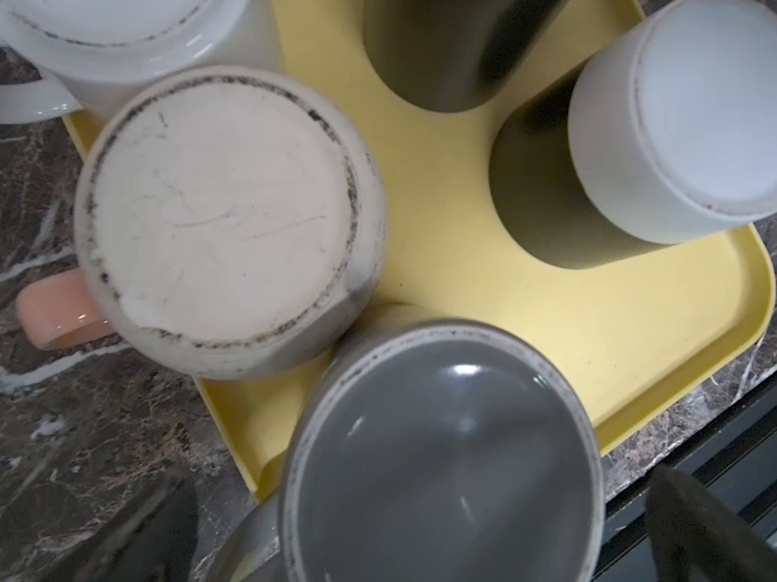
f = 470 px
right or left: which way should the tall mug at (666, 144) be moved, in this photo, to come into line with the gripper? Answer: Left.
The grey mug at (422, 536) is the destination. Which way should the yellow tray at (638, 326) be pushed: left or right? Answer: Left.
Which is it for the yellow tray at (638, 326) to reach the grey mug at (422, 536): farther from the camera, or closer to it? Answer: Closer.
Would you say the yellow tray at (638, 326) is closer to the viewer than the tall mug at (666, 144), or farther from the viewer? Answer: Farther.
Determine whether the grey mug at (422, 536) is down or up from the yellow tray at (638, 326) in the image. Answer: Down.
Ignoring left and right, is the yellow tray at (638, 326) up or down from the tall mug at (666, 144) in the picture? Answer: Down.
